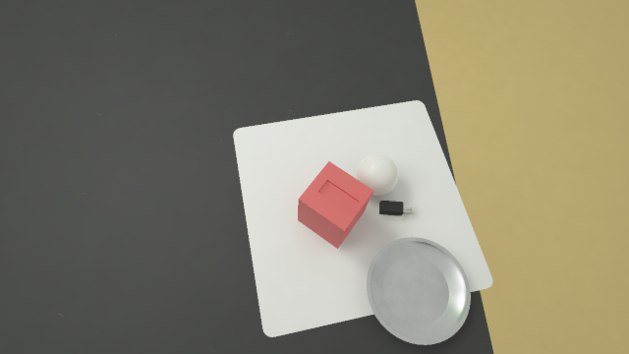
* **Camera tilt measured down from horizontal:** 65 deg
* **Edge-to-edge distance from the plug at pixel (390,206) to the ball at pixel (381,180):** 0.8 cm
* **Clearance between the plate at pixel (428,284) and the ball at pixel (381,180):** 6.3 cm
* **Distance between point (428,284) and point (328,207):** 17.1 cm
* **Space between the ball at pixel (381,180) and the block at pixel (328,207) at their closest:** 1.9 cm
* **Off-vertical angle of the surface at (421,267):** 90 deg
